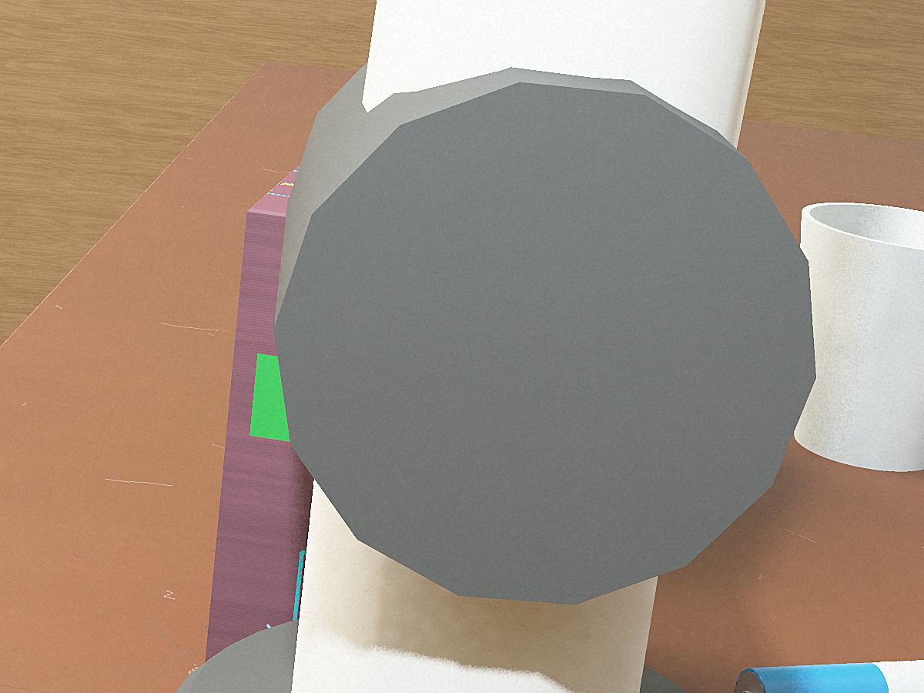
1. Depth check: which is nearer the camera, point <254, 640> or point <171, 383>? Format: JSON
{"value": "point <254, 640>"}
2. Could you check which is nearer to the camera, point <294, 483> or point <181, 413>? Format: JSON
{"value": "point <294, 483>"}
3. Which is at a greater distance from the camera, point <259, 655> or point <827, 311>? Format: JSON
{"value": "point <827, 311>"}
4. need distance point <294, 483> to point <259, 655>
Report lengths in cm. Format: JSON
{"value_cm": 6.2}
